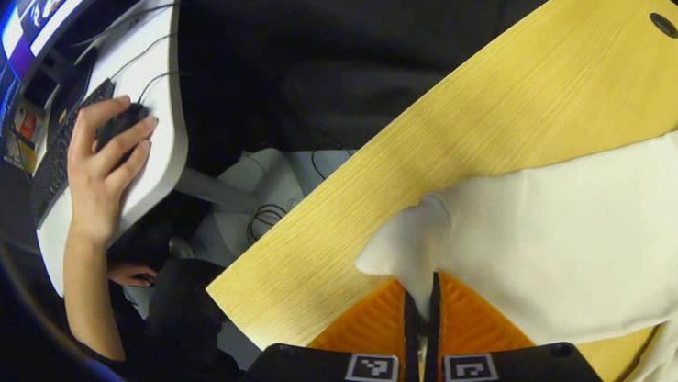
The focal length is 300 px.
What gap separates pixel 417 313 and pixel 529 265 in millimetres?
101

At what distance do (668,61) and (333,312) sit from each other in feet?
1.495

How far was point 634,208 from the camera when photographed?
0.447 feet

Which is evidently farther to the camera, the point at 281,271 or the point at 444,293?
the point at 281,271

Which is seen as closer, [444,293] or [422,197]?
[444,293]

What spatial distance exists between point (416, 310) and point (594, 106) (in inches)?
9.10

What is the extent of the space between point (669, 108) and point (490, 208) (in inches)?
9.45

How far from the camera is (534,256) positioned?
15.8 cm

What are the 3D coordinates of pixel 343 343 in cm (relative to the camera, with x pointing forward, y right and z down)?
(9.2, -0.3, 6.1)

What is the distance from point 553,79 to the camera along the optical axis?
0.181 meters

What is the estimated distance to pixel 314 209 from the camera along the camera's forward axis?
21.7cm

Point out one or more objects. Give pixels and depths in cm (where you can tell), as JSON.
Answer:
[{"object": "table", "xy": [540, 95], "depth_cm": 18.2}, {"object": "white desk", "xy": [167, 125]}, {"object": "monitor", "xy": [50, 3]}, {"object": "garment", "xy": [623, 232], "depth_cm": 13.7}]

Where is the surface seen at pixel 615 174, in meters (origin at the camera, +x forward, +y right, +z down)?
(0.148, 0.204, -0.008)

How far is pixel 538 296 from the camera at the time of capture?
15.1 centimetres

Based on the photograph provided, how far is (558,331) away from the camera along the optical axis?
0.453 ft

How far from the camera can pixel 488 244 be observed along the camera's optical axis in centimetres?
16.9

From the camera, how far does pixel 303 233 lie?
216mm
